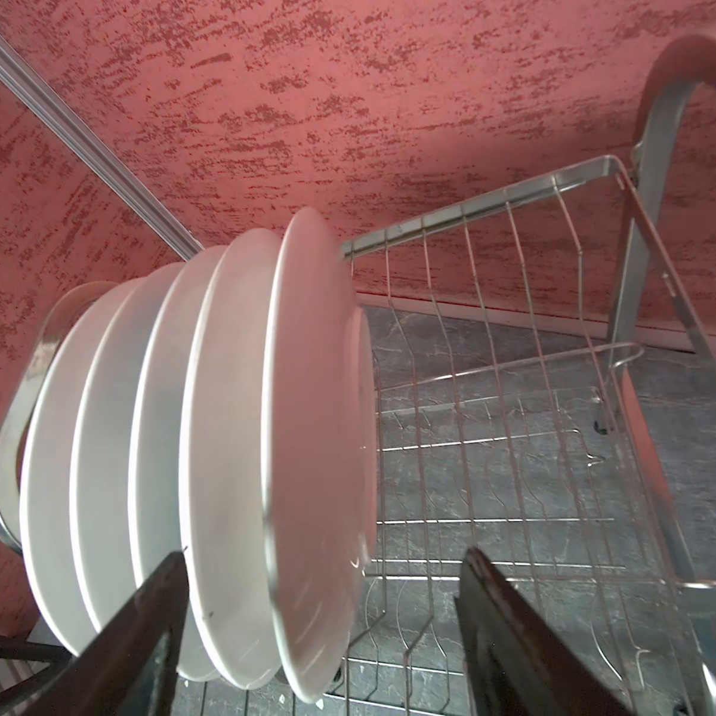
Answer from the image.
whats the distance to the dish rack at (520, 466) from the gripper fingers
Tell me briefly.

About 43.5cm.

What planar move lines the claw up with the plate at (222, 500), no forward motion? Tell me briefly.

Roughly 2.7cm left and 0.3cm up.

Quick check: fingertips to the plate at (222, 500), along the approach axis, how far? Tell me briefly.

2.0cm ahead.

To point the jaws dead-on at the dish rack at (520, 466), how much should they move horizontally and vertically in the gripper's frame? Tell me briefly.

Move 22.9cm right and 22.5cm down.

